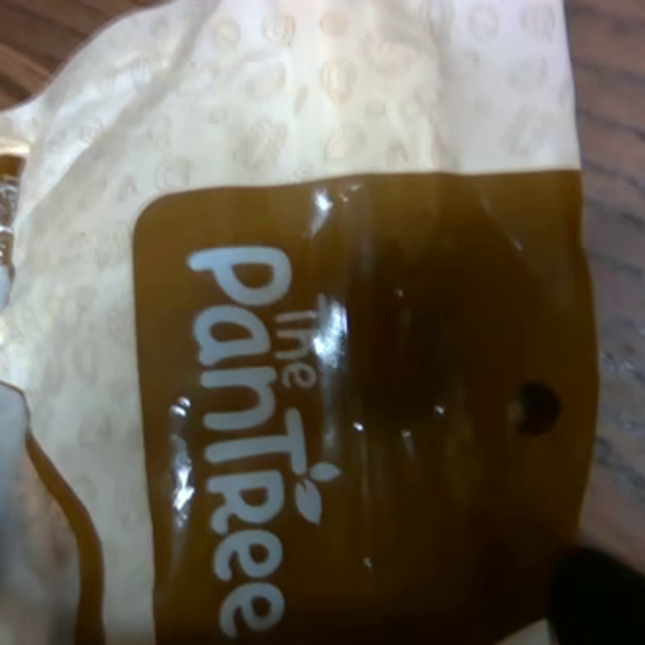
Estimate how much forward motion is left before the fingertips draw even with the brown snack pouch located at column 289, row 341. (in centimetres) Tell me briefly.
Approx. 0.9 centimeters.
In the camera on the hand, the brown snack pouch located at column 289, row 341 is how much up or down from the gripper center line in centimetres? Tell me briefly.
Should be 3.5 centimeters up.
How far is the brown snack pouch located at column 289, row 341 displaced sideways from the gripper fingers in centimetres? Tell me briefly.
Estimate: 0.5 centimeters right.
